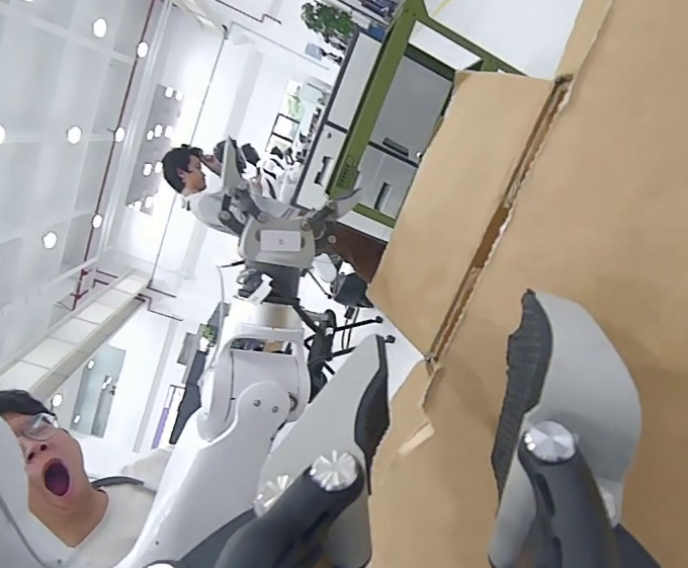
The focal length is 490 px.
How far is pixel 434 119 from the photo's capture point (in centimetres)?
195.1

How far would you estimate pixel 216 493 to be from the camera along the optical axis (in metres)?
0.457

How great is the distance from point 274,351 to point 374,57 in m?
1.680

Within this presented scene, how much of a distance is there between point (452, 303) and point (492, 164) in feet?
0.364

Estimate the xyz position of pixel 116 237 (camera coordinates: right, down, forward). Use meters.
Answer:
(-3.297, -0.628, 7.529)

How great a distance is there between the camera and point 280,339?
1.572 feet

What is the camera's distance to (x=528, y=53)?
2.526 meters

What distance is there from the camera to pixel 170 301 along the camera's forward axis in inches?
286.80

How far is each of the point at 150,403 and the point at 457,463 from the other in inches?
296.11

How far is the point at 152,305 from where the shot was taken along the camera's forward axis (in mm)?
7239

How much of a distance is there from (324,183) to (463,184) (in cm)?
162.9

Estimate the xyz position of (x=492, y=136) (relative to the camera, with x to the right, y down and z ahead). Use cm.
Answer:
(11.2, -11.5, 37.9)

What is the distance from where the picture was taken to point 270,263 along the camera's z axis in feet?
1.618

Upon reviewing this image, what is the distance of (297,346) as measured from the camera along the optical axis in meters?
0.488

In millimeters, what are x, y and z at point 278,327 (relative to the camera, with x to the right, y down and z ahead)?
(-67, 44, 480)

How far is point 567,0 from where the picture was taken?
90.84 inches
